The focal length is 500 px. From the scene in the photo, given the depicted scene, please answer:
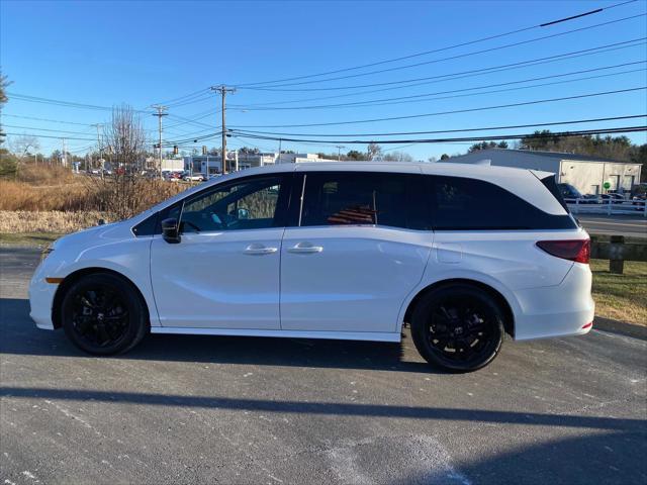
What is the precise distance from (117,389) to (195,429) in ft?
3.24

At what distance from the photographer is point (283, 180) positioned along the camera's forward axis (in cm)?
463

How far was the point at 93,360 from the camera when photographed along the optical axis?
4.64 metres

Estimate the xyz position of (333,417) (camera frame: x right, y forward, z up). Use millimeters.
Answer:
(70, 3656, -1275)

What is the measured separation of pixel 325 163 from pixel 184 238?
4.83 feet

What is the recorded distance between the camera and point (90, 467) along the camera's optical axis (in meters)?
2.98

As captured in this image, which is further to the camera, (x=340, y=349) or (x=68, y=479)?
(x=340, y=349)

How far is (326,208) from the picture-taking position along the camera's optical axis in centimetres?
453

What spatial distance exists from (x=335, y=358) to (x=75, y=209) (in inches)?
953

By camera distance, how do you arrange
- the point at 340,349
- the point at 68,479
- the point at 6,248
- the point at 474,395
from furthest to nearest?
the point at 6,248
the point at 340,349
the point at 474,395
the point at 68,479

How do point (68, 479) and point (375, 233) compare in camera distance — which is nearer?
point (68, 479)

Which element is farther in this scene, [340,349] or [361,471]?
[340,349]

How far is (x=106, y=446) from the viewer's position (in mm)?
3211

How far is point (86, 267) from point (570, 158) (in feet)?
203

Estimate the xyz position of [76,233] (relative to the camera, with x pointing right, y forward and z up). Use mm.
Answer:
(-2376, 4836, 83)

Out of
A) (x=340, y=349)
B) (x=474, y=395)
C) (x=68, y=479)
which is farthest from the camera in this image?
(x=340, y=349)

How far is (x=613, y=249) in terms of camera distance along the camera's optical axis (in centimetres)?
913

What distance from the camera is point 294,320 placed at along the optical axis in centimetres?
449

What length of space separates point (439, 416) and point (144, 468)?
206cm

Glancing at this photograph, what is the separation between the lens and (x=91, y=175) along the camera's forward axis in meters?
18.8

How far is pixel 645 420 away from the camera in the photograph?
12.4 ft

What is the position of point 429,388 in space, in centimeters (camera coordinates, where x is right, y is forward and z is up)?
(88, 420, -122)

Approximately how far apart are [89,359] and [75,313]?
1.46 feet
